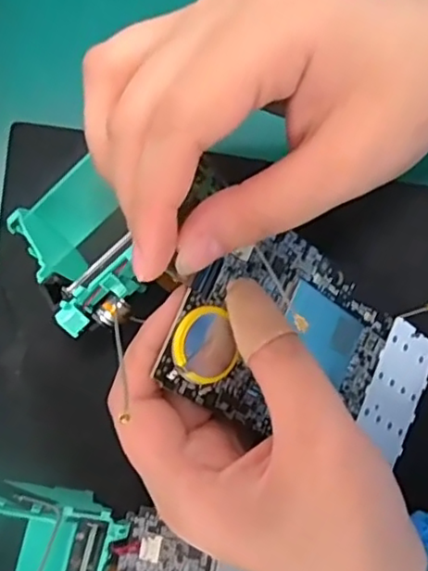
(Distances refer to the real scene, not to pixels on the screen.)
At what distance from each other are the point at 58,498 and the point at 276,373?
0.321ft

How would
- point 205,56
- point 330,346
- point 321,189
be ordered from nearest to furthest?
point 205,56 < point 321,189 < point 330,346

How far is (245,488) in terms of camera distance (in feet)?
0.573

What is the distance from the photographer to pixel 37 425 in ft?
0.797

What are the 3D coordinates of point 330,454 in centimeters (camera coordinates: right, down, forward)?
(3.4, 4.9, 17.5)

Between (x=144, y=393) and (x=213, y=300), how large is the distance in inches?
1.44

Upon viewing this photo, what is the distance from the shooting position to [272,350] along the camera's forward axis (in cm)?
18.2

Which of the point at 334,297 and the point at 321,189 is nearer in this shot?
the point at 321,189

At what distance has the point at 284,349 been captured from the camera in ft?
0.598

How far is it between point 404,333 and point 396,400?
2.8 cm

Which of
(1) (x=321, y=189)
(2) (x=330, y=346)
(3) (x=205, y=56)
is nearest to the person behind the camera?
(3) (x=205, y=56)

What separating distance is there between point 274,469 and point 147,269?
0.068m

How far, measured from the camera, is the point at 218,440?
0.188 metres

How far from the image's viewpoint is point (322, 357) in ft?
0.730

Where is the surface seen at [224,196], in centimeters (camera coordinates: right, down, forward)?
(0.3, -2.4, 17.6)

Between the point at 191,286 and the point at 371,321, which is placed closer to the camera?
the point at 191,286

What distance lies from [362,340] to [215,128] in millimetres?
116

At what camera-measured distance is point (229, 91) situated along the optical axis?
15.5 cm

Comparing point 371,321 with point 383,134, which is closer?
point 383,134

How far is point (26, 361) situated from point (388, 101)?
167 mm

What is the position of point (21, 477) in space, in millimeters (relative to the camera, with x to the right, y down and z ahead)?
(-76, 76, 233)

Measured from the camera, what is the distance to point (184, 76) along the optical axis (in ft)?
0.511

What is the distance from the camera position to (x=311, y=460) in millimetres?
174
